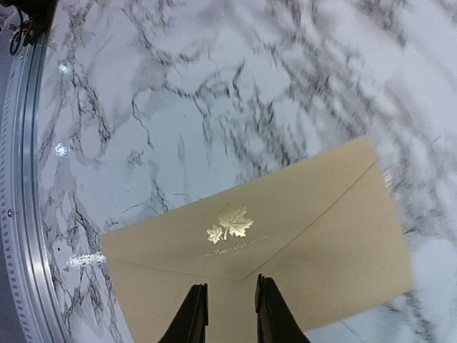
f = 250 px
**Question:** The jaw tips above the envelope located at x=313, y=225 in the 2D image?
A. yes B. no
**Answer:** B.

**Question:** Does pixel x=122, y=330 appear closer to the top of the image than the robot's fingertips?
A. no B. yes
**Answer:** A.

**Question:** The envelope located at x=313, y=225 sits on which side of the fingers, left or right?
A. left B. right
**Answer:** B.

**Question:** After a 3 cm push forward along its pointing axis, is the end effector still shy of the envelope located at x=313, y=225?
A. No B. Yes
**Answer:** B.

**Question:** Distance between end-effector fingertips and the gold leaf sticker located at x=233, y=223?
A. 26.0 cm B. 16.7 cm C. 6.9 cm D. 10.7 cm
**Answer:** C.

